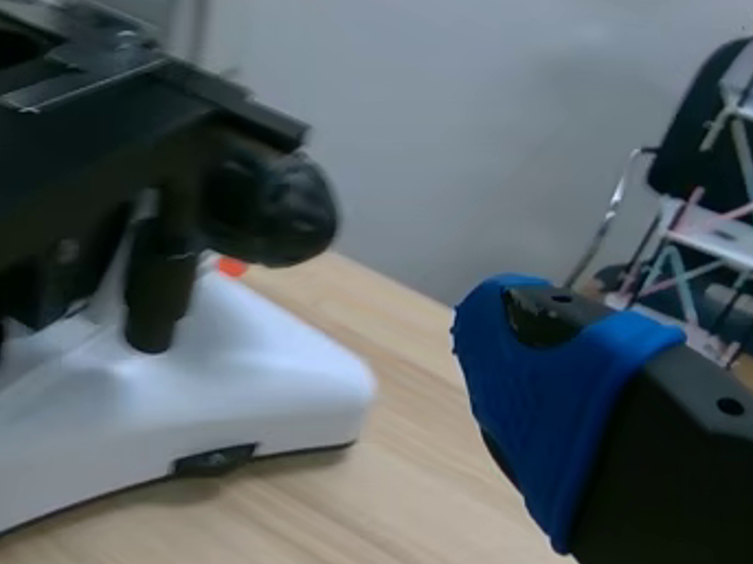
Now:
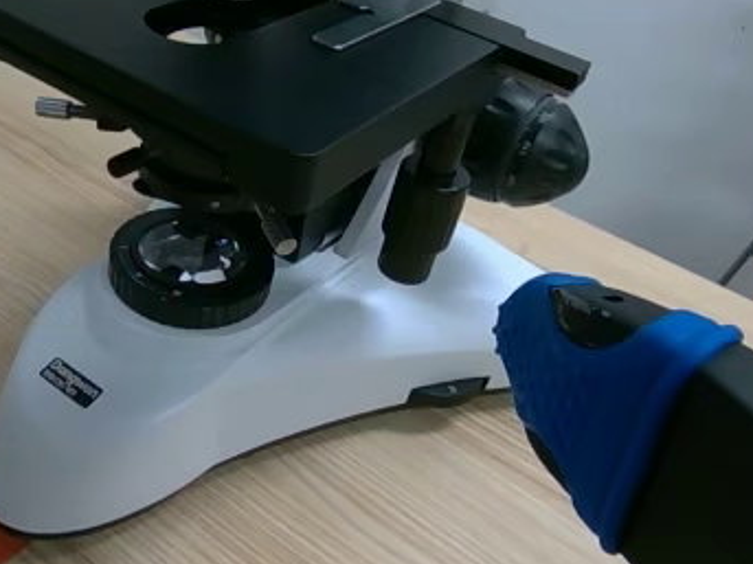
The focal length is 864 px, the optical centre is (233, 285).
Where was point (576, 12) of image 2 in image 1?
[398, 63]
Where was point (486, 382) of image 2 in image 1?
[254, 449]
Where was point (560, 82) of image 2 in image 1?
[277, 145]
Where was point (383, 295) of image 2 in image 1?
[134, 363]
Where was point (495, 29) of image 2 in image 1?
[215, 90]
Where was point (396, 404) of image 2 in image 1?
[159, 477]
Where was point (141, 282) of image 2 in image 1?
out of view
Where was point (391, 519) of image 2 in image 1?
out of view
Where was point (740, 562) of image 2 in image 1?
on the gripper
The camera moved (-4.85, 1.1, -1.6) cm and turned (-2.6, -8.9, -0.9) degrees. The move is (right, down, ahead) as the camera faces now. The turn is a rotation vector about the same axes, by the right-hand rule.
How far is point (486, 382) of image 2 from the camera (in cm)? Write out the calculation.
In image 1: (254, 449)
Lens distortion: small
Corrected for the turn = (254, 449) rotated by (2.6, 8.9, 0.9) degrees = (387, 412)
Parallax in x = 387 - 486 = -99 px
Pixels from centre = 387 - 233 = 154 px
Depth = (focal length · move right - pixels from centre · move ahead) / parallax = (864 · (-4.85) - 154 · (-1.6)) / (-99) = (-4190.4 - (-246.4)) / (-99) = -3944 / (-99) = 39.8 cm
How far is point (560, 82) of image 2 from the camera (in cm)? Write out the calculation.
In image 1: (277, 145)
Lens distortion: small
Corrected for the turn = (277, 145) rotated by (2.6, 8.9, 0.9) degrees = (417, 103)
Parallax in x = 417 - 560 = -143 px
Pixels from centre = 417 - 233 = 184 px
Depth = (focal length · move right - pixels from centre · move ahead) / parallax = (864 · (-4.85) - 184 · (-1.6)) / (-143) = (-4190.4 - (-294.4)) / (-143) = -3896 / (-143) = 27.2 cm
